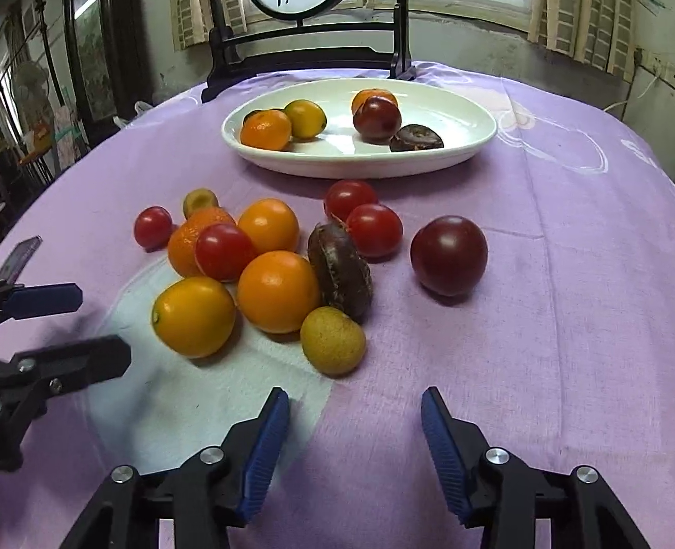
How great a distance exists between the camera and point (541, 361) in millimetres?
124

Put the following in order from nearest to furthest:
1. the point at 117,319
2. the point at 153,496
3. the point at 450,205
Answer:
the point at 153,496 < the point at 117,319 < the point at 450,205

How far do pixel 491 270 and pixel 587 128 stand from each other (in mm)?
374

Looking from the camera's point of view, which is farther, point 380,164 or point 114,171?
point 114,171

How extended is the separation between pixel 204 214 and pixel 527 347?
7.25 inches

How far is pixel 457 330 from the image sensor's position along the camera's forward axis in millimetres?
142

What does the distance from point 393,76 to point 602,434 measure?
472 mm

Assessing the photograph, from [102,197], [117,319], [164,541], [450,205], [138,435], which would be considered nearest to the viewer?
[164,541]

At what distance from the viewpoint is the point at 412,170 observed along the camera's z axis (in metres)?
0.202

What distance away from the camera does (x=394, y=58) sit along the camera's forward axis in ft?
1.269

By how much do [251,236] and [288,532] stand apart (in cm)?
13.9

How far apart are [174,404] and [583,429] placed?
0.188 m

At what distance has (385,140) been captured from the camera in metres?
0.267

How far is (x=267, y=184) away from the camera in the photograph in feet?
0.787

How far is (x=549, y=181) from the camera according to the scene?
0.226 meters

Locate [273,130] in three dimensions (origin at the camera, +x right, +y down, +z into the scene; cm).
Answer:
(-5.3, -11.8, 23.8)

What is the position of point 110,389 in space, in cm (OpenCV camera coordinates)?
(-12.3, 5.6, 13.0)

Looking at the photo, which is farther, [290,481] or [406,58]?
[406,58]

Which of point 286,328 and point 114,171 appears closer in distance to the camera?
point 286,328

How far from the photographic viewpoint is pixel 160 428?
0.117m

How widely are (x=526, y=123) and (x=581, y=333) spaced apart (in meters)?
0.298

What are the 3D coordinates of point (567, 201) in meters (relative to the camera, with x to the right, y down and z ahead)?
(0.184, -0.066, 0.206)

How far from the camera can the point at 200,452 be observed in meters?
0.071
